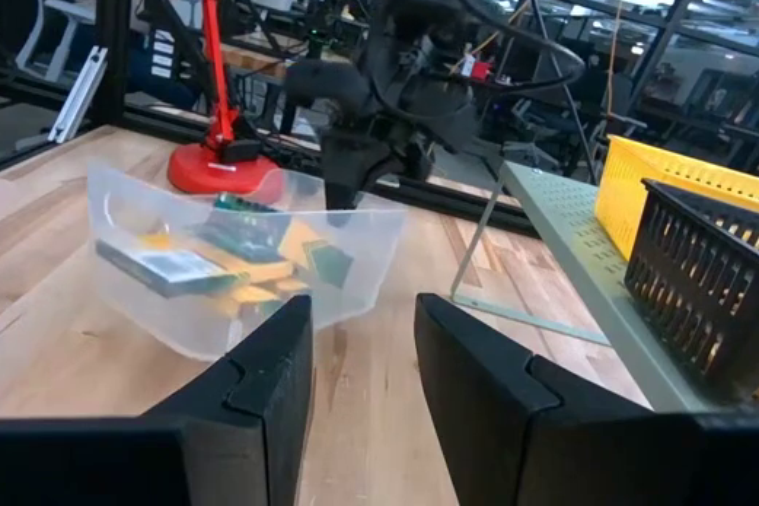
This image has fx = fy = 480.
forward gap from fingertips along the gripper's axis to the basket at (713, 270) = 6.0 centimetres
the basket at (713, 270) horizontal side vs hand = right
